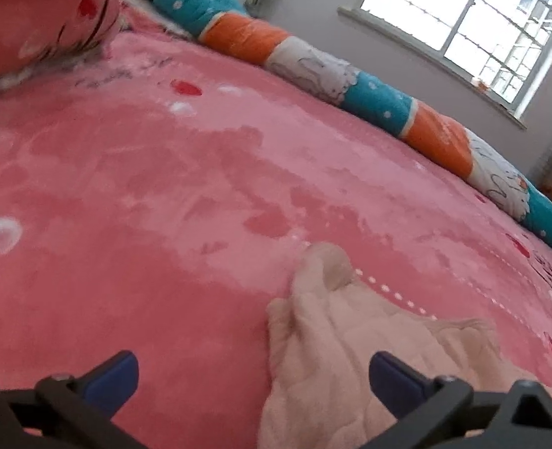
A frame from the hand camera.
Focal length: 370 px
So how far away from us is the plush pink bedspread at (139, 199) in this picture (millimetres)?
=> 353 millimetres
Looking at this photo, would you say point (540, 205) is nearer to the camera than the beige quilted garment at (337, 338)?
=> Nope
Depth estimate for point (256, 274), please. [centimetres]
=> 33.3 centimetres
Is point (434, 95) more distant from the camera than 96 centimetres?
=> Yep
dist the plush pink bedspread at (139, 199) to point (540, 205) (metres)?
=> 1.219 metres
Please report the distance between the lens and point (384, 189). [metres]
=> 0.625 metres
